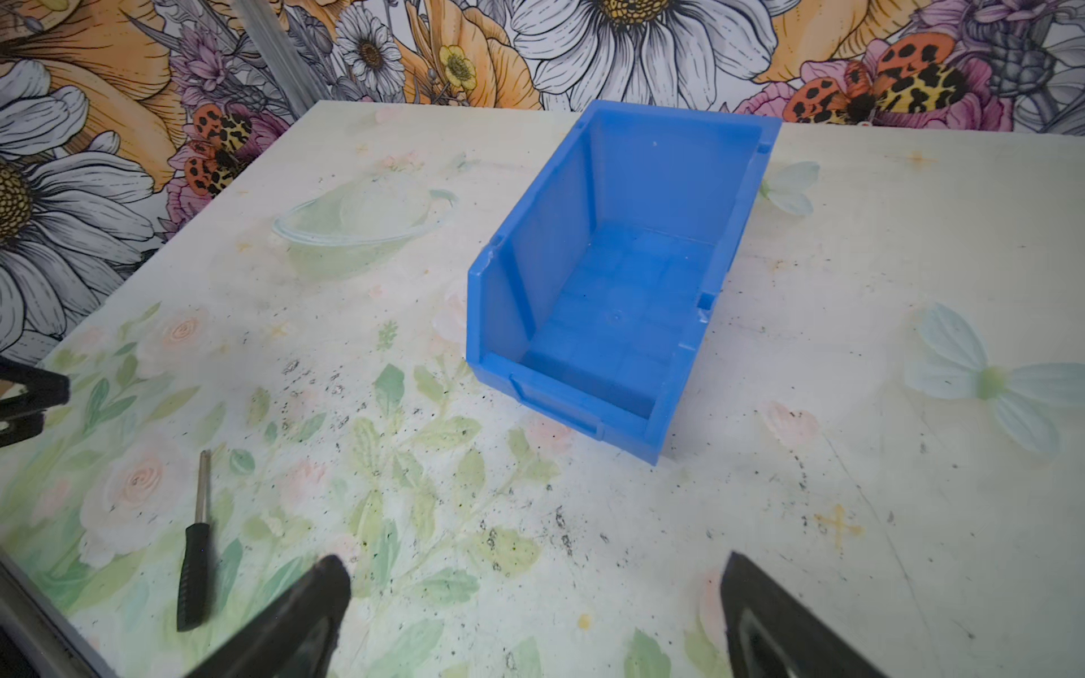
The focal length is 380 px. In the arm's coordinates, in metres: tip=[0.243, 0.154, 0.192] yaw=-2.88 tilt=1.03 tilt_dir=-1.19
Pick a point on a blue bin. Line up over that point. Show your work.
Blue bin: at (597, 274)
Spot straight below the gripper: (582, 593)
Error right in the image ≈ 0.035 m
Error up in the image ≈ 0.257 m
Image right, in the arm's axes = (cos(yaw), sin(yaw)) = (cos(-2.88), sin(-2.88)) = (-0.966, -0.259)
Image up, in the arm's axes = (-sin(yaw), cos(yaw)) = (0.259, -0.966)
Move = error right × image right + error up × image up = 0.035 × (-0.966, -0.259) + 0.257 × (0.259, -0.966) = (0.033, -0.257) m
Goal = tip + move = (0.243, 0.154) + (0.033, -0.257) = (0.276, -0.103) m
Distance to move = √(0.033² + (-0.257)²) = 0.259 m
Lined up before the move (within 0.02 m)? 0.259 ≥ 0.02, so no
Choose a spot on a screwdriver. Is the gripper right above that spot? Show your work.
Screwdriver: at (194, 589)
Spot straight below the gripper: (582, 593)
Error right in the image ≈ -0.291 m
Error up in the image ≈ 0.007 m
Image right, in the arm's axes = (cos(yaw), sin(yaw)) = (cos(-2.88), sin(-2.88)) = (-0.966, -0.259)
Image up, in the arm's axes = (-sin(yaw), cos(yaw)) = (0.259, -0.966)
Move = error right × image right + error up × image up = -0.291 × (-0.966, -0.259) + 0.007 × (0.259, -0.966) = (0.283, 0.069) m
Goal = tip + move = (0.243, 0.154) + (0.283, 0.069) = (0.526, 0.223) m
Distance to move = √(0.283² + 0.069²) = 0.291 m
Lined up (within 0.02 m)? 0.291 ≥ 0.02, so no
